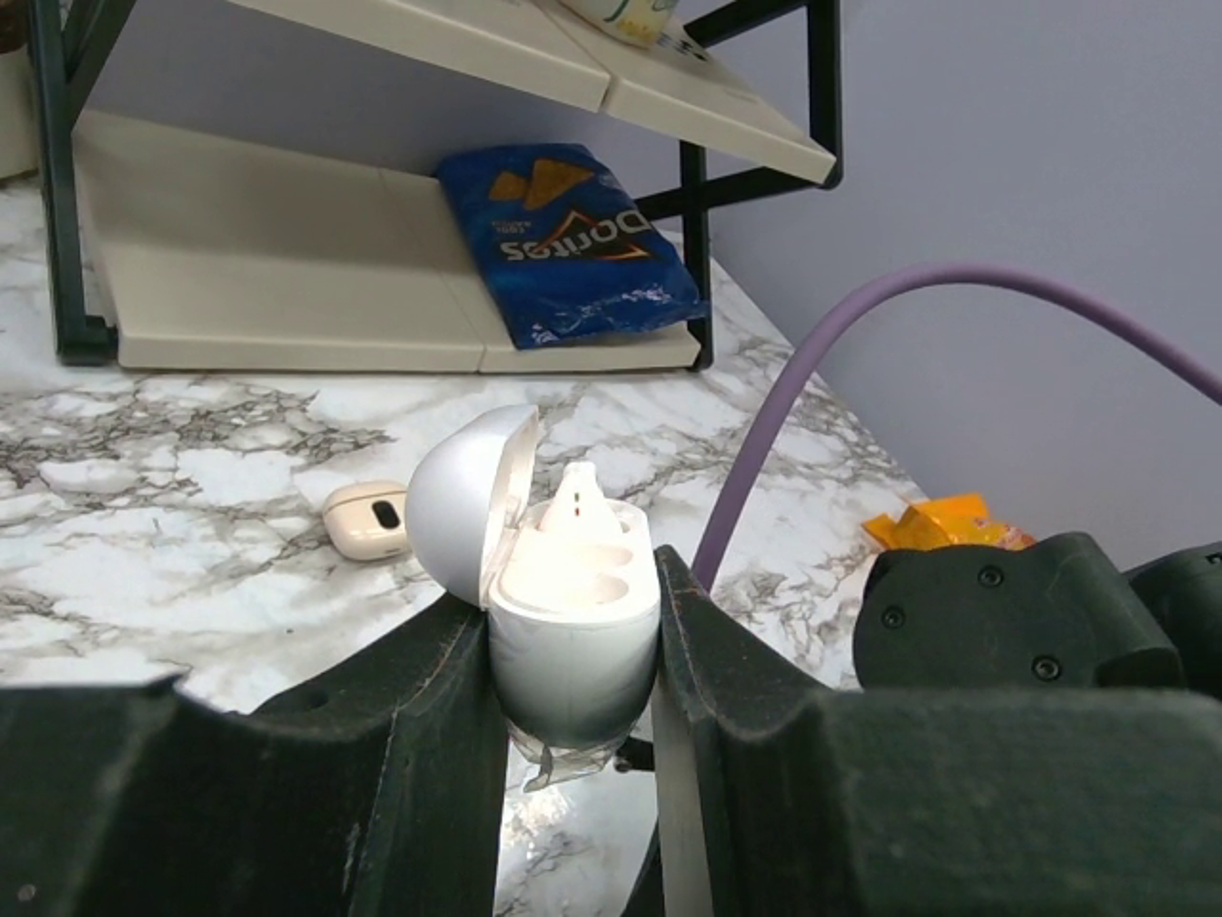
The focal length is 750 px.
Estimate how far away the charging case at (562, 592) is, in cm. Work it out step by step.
True size ≈ 4.8 cm
Opposite edges: (468, 424), (634, 720)
Size in pixels = √((634 - 468)² + (720 - 424)²) = 339 px
Depth = focal length · true size / size in pixels = 750 · 4.8 / 339 = 10.6 cm
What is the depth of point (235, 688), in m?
0.331
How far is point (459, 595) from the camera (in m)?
0.103
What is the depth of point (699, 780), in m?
0.063
